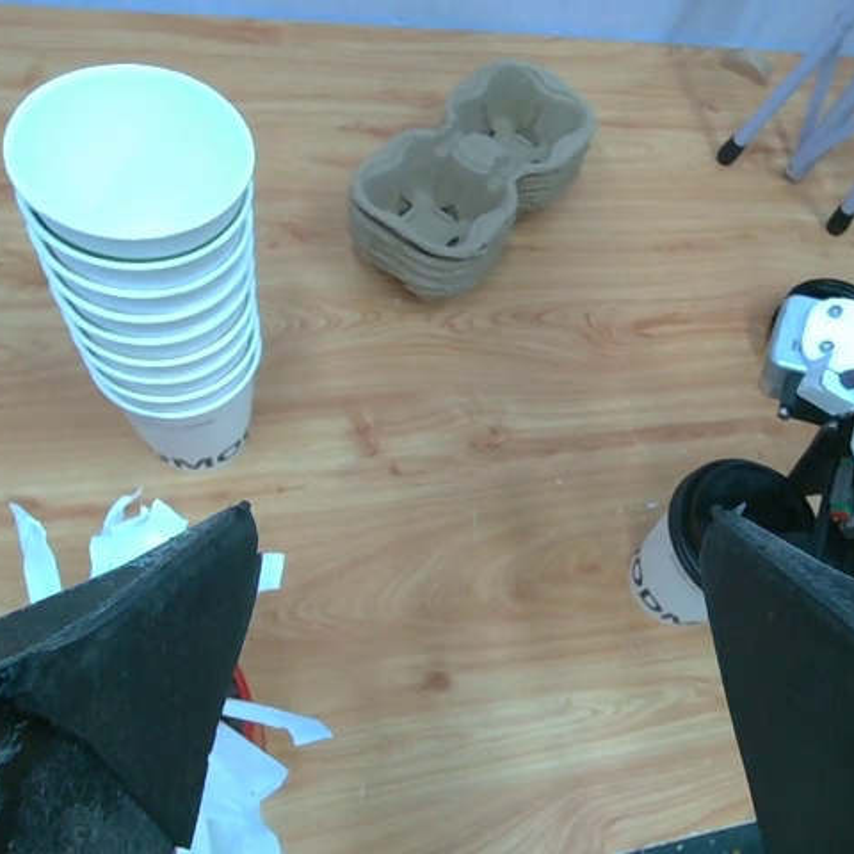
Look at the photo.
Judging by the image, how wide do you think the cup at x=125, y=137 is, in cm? 8.8 cm
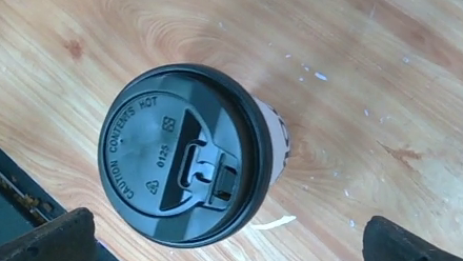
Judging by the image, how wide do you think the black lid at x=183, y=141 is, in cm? 8.6 cm
